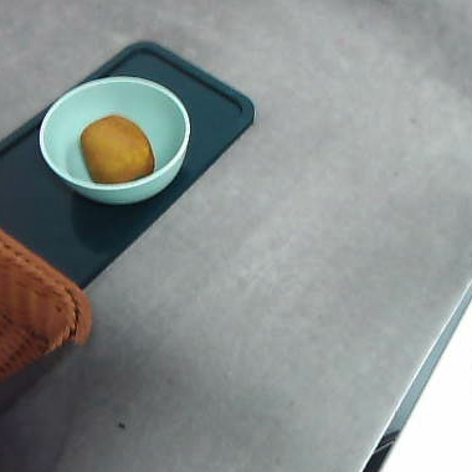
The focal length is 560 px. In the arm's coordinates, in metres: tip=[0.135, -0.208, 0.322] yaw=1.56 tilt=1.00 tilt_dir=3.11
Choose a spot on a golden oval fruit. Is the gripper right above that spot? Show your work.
Golden oval fruit: at (117, 149)
Where the gripper would land: below the picture
Offset right in the picture ~ -0.131 m
Offset up in the picture ~ 0.279 m
Picture right, in the arm's axes = (cos(yaw), sin(yaw)) = (cos(1.56), sin(1.56)) = (0.011, 1.000)
Picture up, in the arm's axes = (-sin(yaw), cos(yaw)) = (-1.000, 0.011)
Move = offset right * picture right + offset up * picture up = -0.131 * (0.011, 1.000) + 0.279 * (-1.000, 0.011) = (-0.280, -0.128) m
New position = tip + move = (0.135, -0.208) + (-0.280, -0.128) = (-0.145, -0.336) m
Length of the move = sqrt((-0.280)**2 + (-0.128)**2) = 0.308 m
Lined up (within 0.02 m)? 0.308 >= 0.02, so no
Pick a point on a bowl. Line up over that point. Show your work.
Bowl: at (61, 162)
Where the gripper would land: below the picture
Offset right in the picture ~ -0.181 m
Offset up in the picture ~ 0.279 m
Picture right, in the arm's axes = (cos(yaw), sin(yaw)) = (cos(1.56), sin(1.56)) = (0.011, 1.000)
Picture up, in the arm's axes = (-sin(yaw), cos(yaw)) = (-1.000, 0.011)
Move = offset right * picture right + offset up * picture up = -0.181 * (0.011, 1.000) + 0.279 * (-1.000, 0.011) = (-0.281, -0.178) m
New position = tip + move = (0.135, -0.208) + (-0.281, -0.178) = (-0.146, -0.386) m
Length of the move = sqrt((-0.281)**2 + (-0.178)**2) = 0.333 m
Already lined up (within 0.02 m)? 0.333 >= 0.02, so no
